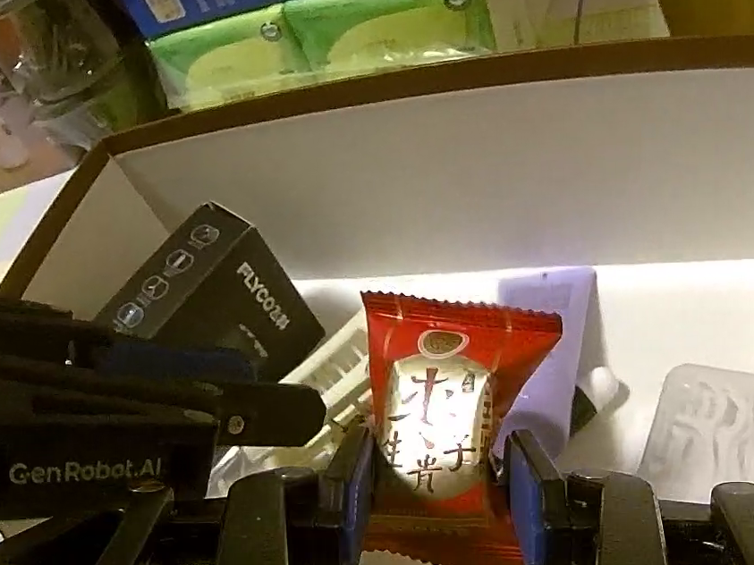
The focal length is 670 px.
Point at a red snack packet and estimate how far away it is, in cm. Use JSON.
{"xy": [448, 366], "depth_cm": 13.8}
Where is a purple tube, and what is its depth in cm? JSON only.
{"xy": [542, 406], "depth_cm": 21.7}
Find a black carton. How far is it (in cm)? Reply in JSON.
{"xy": [209, 289], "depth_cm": 26.2}
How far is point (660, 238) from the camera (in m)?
0.277
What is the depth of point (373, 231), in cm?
30.9
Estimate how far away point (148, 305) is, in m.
0.258
